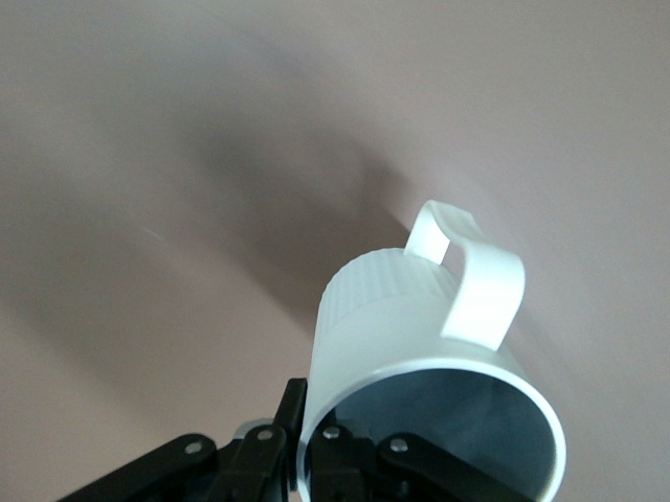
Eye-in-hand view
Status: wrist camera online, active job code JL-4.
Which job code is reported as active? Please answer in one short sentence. The active job code is JL-4.
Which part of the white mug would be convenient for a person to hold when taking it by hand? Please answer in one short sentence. A person could conveniently hold the mug by its handle.
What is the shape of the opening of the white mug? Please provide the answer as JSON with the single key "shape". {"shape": "round"}
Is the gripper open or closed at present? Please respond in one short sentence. The gripper appears to be closed on the wall of the mug.
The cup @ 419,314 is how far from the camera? It's about 14.4 centimetres away.
